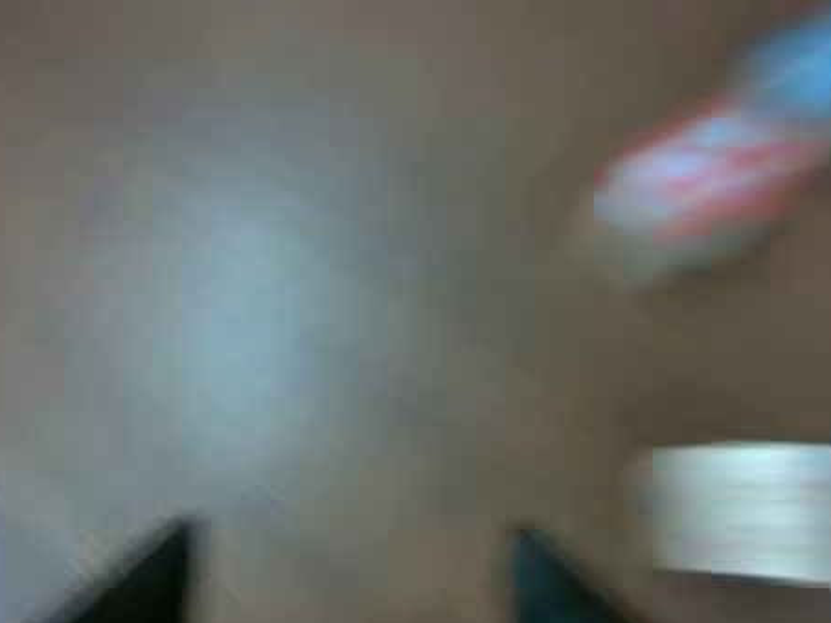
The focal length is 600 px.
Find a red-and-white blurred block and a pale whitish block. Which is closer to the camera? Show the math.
Red-and-white blurred block: pixel (699, 184), depth ≈ 17.8 cm
Pale whitish block: pixel (773, 497), depth ≈ 14.7 cm
Comparison: 14.7 < 17.8
Closer: pale whitish block
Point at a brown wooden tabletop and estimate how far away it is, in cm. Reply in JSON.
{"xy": [230, 276], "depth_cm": 22.6}
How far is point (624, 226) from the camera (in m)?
0.18
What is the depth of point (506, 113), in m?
0.23
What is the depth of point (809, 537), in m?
0.14
